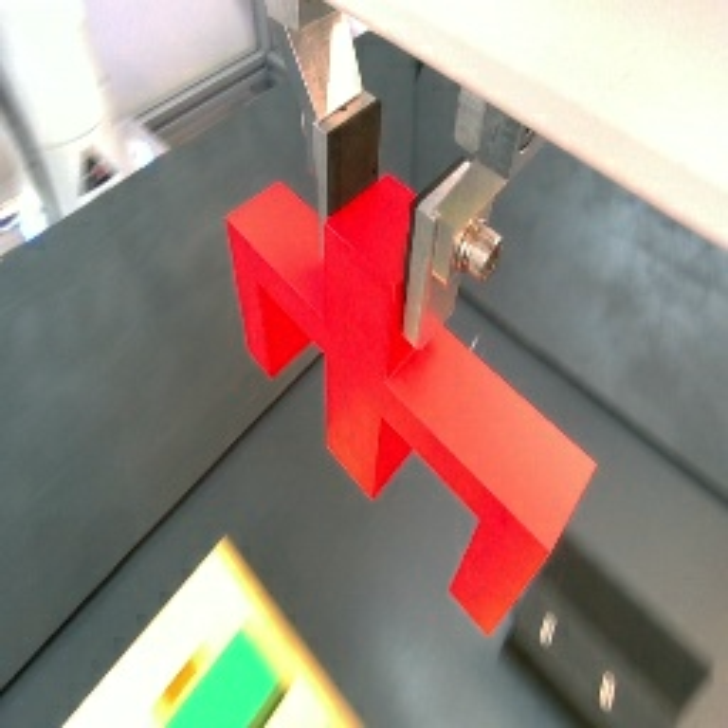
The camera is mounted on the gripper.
**Question:** Nearer to camera: the spot at (521, 362), or the spot at (143, 564)?
**Answer:** Measured from the camera, the closer of the spot at (521, 362) and the spot at (143, 564) is the spot at (143, 564).

**Question:** Tell me how far into the scene the spot at (280, 137) sits, measured from the camera.
**Answer:** The picture puts the spot at (280, 137) at a depth of 47.4cm.

**Question:** Let me check the distance from the spot at (280, 137) to the spot at (271, 547).
**Answer:** Measured in 3D, the distance from the spot at (280, 137) to the spot at (271, 547) is 31.4cm.

**Question:** What distance is the spot at (271, 547) from the camera at?
**Answer:** The spot at (271, 547) lies at roughly 40.1cm from the camera.

**Question:** camera to the spot at (376, 675) distance pls
**Answer:** The distance from the camera to the spot at (376, 675) is 35.2cm.

**Question:** Which is the closer of the two, the spot at (21, 644) or the spot at (595, 35)?
**Answer:** Comparing how far the spot at (21, 644) and the spot at (595, 35) are from the camera, the nearer is the spot at (595, 35).

**Question:** Any idea how far the spot at (376, 675) is from the spot at (143, 564)?
**Answer:** The straight-line distance between the spot at (376, 675) and the spot at (143, 564) is 21.6cm.

**Question:** I want to know how far the spot at (595, 35) is from the spot at (21, 644).
**Answer:** As the crow flies, the spot at (595, 35) to the spot at (21, 644) is 45.6cm.

